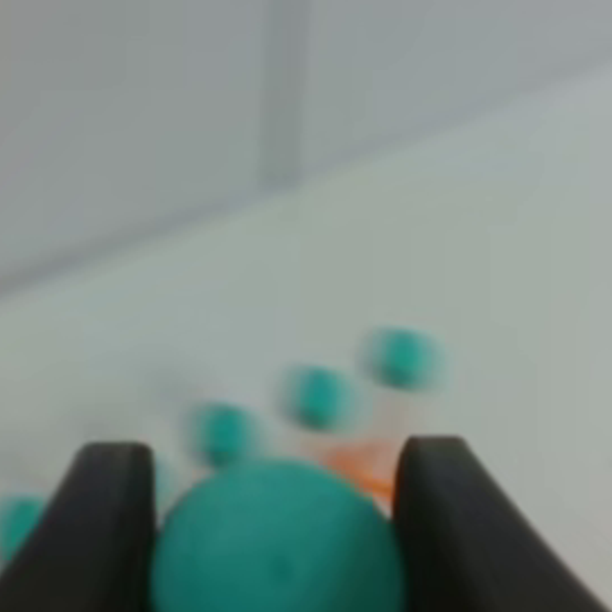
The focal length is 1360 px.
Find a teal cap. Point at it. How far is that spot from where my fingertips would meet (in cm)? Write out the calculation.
Where the fingertips would meet: at (278, 540), depth ≈ 12.4 cm
Teal cap: at (276, 595), depth ≈ 10.5 cm
Ahead = object depth - fingertip depth = 10.5 - 12.4 = -1.9 cm
Right of the fingertips ≈ -0.1 cm
Down from the fingertips ≈ 0.0 cm
Straight-line distance = sqrt(ahead^2 + right^2 + down^2) = sqrt((-1.9)^2 + (-0.1)^2 + 0.0^2) = 1.9 cm
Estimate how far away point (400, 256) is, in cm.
64.5
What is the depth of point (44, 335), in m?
0.596
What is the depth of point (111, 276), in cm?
62.6
